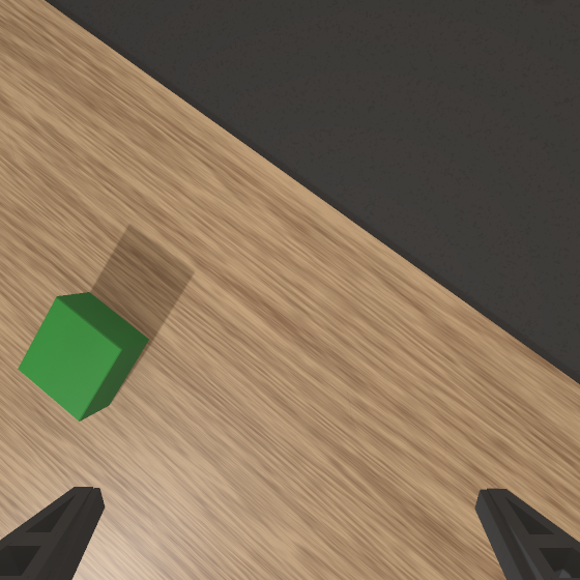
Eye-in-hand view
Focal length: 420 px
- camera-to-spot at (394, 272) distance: 16.3 cm
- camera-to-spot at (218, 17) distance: 17.2 cm
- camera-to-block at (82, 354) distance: 17.6 cm
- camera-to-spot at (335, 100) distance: 16.4 cm
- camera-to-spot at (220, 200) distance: 17.7 cm
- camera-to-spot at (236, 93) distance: 17.3 cm
